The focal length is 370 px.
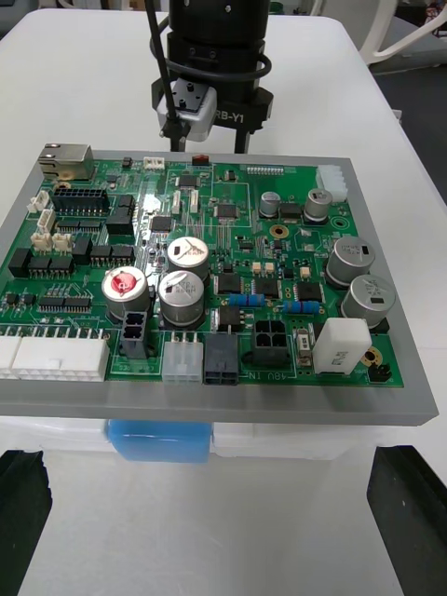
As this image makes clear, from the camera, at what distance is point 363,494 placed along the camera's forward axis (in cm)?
25.2

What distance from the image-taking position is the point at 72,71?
25.30 inches

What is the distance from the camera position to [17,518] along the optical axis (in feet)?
0.282

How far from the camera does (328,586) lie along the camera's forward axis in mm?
220

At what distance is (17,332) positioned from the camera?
0.145 m

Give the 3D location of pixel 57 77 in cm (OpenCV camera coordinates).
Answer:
(-28.3, -38.0, 62.6)

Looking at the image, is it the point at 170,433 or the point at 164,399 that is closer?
the point at 164,399

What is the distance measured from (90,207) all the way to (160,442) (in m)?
0.123

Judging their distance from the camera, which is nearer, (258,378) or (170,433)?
(258,378)

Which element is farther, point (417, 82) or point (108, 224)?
point (417, 82)

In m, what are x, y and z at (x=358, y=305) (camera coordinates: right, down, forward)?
(0.053, 0.004, 0.141)

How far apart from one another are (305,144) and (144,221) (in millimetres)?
415

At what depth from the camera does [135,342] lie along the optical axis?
0.129 m

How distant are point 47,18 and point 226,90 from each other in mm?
771

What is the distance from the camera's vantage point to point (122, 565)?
0.224 m

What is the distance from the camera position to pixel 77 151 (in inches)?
7.90

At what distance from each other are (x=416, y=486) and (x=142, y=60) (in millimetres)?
786

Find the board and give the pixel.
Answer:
[205, 269]
